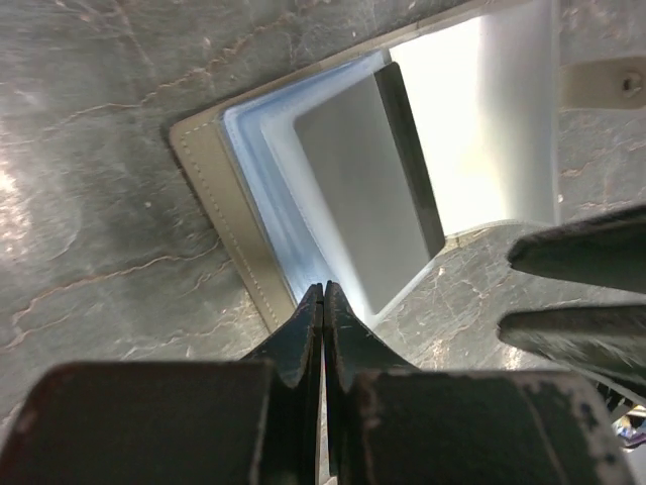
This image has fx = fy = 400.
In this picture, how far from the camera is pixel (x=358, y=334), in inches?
4 in.
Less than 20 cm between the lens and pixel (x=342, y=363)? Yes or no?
Yes.
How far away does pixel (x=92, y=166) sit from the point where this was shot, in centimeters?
12 cm.
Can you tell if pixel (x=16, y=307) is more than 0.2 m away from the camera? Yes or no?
No.
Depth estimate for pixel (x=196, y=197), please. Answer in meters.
0.14 m.
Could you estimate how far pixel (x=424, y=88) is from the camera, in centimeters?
16 cm.
